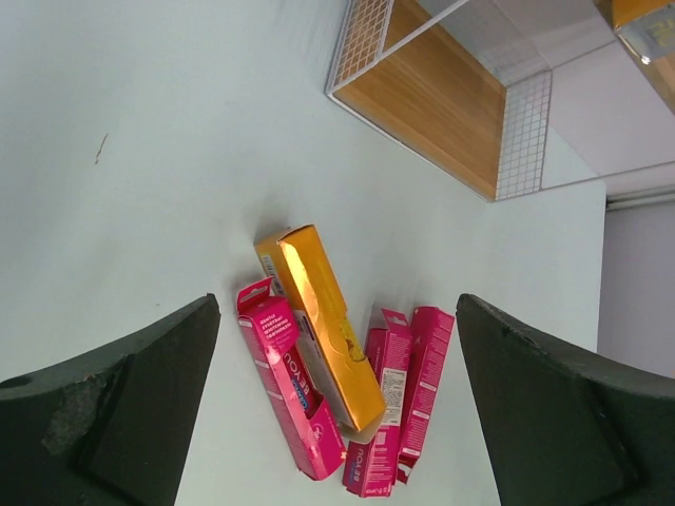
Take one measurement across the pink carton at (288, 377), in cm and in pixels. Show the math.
Real size ≈ 17.7 cm
Edges: (252, 285), (328, 475)
Size in pixels = √((328 − 252)² + (475 − 285)²) = 205 px
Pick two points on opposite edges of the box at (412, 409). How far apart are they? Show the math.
Real size ≈ 17.6 cm
Edges: (397, 473), (436, 308)
Size in pixels = √((436 − 397)² + (473 − 308)²) = 170 px
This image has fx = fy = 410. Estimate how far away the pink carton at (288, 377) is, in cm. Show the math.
Distance from the camera = focal length × real size ÷ size in pixels = 410 × 17.7 ÷ 205 = 35.4 cm
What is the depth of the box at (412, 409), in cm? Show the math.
Distance from the camera = focal length × real size ÷ size in pixels = 410 × 17.6 ÷ 170 = 42.4 cm
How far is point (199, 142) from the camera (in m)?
0.34
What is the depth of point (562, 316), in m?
0.70
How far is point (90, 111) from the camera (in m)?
0.30
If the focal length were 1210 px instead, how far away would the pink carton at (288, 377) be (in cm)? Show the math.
Distance from the camera = focal length × real size ÷ size in pixels = 1210 × 17.7 ÷ 205 = 104.5 cm
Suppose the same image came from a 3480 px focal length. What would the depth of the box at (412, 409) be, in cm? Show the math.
Distance from the camera = focal length × real size ÷ size in pixels = 3480 × 17.6 ÷ 170 = 360.3 cm
